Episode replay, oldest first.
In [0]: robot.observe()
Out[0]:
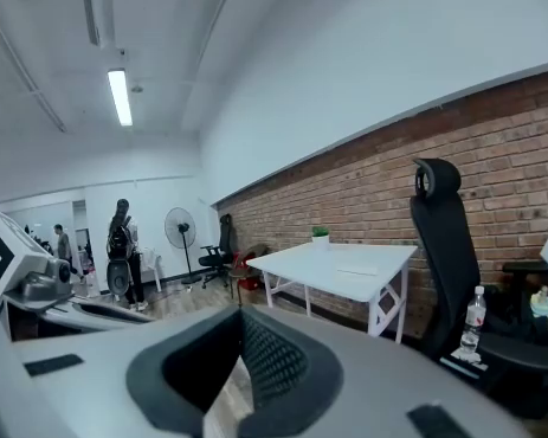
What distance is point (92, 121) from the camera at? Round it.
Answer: around 2.2 m
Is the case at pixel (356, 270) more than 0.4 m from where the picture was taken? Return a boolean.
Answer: true
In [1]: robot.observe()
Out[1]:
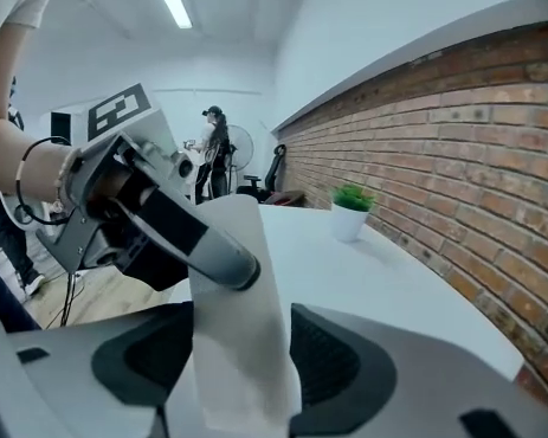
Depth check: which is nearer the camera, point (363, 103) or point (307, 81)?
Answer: point (363, 103)
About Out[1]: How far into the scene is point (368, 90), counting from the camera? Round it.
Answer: around 0.8 m
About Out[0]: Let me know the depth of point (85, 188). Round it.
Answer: around 2.3 m
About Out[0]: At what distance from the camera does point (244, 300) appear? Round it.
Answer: around 2.2 m
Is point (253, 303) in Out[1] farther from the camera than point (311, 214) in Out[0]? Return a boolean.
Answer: false
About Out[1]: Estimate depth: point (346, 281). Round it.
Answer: around 0.3 m
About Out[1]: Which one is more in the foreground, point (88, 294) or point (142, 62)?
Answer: point (88, 294)
